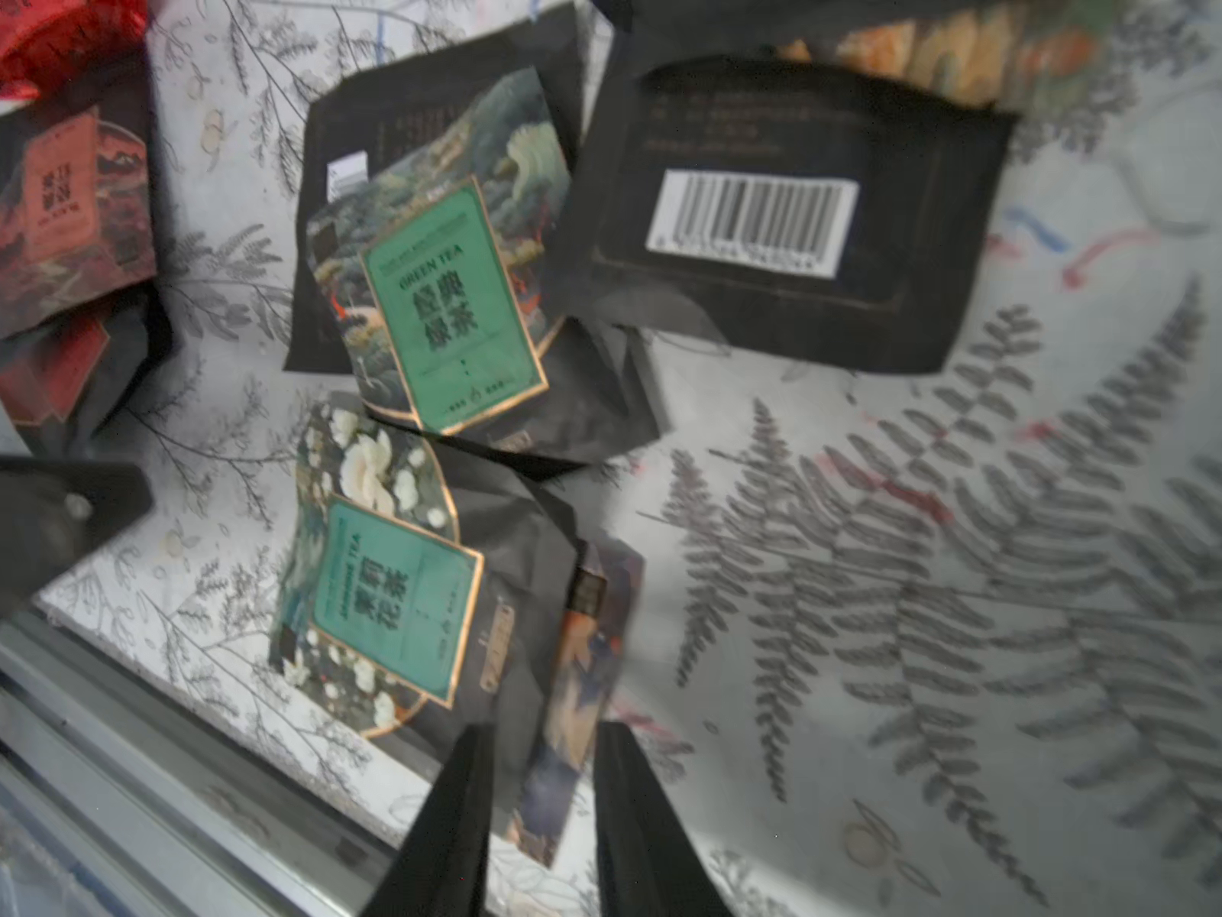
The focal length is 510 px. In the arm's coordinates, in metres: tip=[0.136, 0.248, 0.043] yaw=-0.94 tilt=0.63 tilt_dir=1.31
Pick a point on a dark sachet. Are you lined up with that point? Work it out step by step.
Dark sachet: pixel (570, 690)
Spot straight below the gripper: (596, 690)
Gap right in the picture ≈ -0.006 m
Gap up in the picture ≈ -0.002 m
Picture right, in the arm's axes = (cos(yaw), sin(yaw)) = (cos(-0.94), sin(-0.94)) = (0.590, -0.808)
Picture up, in the arm's axes = (-sin(yaw), cos(yaw)) = (0.808, 0.590)
Move = gap right × picture right + gap up × picture up = -0.006 × (0.590, -0.808) + (-0.002) × (0.808, 0.590) = (-0.005, 0.004) m
Goal = tip + move = (0.136, 0.248) + (-0.005, 0.004) = (0.131, 0.252) m
Distance to move = √((-0.005)² + 0.004²) = 0.006 m
Lined up (within 0.02 m)? 0.006 < 0.02, so yes
